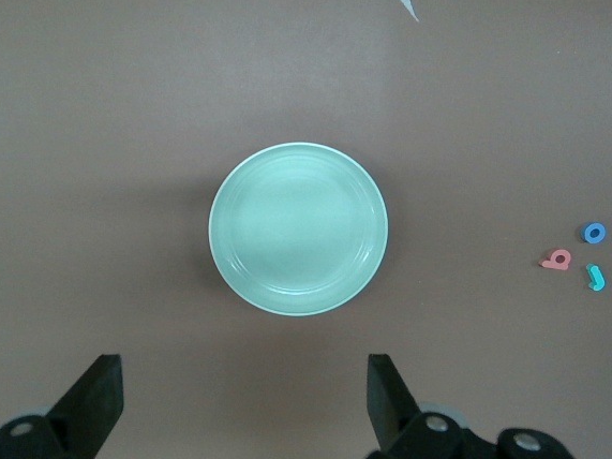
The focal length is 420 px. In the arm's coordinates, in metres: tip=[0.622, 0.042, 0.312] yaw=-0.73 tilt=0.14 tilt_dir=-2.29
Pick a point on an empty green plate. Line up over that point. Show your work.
Empty green plate: pixel (297, 228)
Going straight down, the gripper lands at: (262, 198)
Error right in the picture ~ 0.039 m
Error up in the picture ~ -0.036 m
Picture right, in the arm's axes = (cos(yaw), sin(yaw)) = (cos(-0.73), sin(-0.73)) = (0.745, -0.667)
Picture up, in the arm's axes = (-sin(yaw), cos(yaw)) = (0.667, 0.745)
Move = error right * picture right + error up * picture up = 0.039 * (0.745, -0.667) + (-0.036) * (0.667, 0.745) = (0.005, -0.053) m
New position = tip + move = (0.622, 0.042) + (0.005, -0.053) = (0.627, -0.011) m
Length of the move = sqrt(0.005**2 + (-0.053)**2) = 0.053 m
Lined up already (within 0.02 m)? 0.053 >= 0.02, so no
